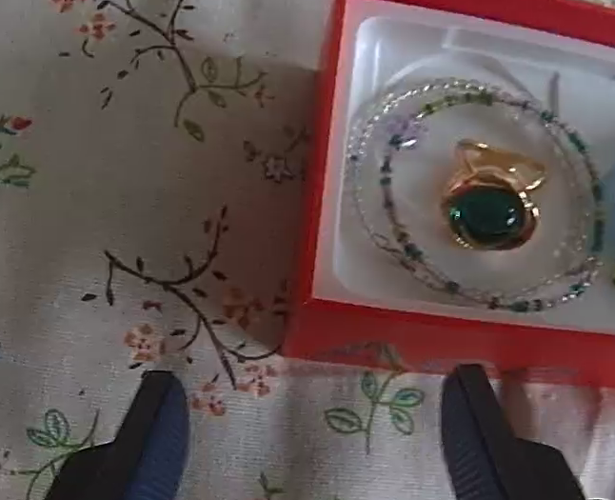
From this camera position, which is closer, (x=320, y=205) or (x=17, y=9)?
(x=320, y=205)

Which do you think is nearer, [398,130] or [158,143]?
[398,130]

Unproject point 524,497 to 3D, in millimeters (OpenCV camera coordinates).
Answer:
(27, 32, 82)

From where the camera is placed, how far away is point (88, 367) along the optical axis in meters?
0.175

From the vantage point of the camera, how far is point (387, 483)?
7.15 inches

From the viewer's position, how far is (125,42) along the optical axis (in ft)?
0.678

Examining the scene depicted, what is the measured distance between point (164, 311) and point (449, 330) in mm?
79

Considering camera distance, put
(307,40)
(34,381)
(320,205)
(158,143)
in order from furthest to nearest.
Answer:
(307,40), (158,143), (34,381), (320,205)

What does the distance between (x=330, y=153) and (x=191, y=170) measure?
5.1 cm

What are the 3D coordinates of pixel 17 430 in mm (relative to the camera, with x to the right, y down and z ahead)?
(-75, 48, 167)

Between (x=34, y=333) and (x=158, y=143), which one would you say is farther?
(x=158, y=143)

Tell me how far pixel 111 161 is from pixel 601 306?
138 millimetres

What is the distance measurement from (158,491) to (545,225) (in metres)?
0.119

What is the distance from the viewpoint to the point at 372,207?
0.167 meters

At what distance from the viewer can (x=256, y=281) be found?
0.193 meters

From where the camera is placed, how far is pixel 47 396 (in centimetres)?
17.1

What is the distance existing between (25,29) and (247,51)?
73mm

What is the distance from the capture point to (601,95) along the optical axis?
186mm

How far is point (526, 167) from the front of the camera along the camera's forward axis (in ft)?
0.580

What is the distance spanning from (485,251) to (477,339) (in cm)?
2.7

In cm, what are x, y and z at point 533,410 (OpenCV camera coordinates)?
(6.5, 4.7, 19.2)

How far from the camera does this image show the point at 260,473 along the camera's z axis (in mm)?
179

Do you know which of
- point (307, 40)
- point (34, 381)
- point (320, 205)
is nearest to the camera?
point (320, 205)
